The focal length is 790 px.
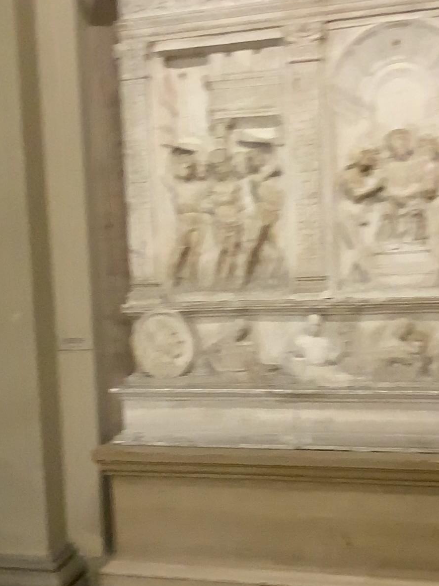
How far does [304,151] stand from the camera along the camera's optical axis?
11.1 ft

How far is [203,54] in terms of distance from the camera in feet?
11.5

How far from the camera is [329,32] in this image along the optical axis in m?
3.34

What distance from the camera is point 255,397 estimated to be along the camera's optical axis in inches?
134

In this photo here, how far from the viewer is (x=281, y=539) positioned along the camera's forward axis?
11.0 ft

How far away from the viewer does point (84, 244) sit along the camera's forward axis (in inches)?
147

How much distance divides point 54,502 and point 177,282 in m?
1.17

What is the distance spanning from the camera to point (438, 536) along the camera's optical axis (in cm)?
317

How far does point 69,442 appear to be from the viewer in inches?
146

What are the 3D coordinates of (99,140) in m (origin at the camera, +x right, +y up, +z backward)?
(-0.56, 0.71, -3.78)

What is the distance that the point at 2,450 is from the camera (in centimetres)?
364

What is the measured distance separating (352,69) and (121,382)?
66.8 inches

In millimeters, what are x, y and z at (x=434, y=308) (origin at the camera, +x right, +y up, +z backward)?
(892, -64, -3282)

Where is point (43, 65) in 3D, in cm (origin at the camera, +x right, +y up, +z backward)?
(-79, 102, -365)

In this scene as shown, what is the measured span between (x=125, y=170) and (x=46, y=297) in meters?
0.68

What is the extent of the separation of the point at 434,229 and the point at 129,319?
1.42 m
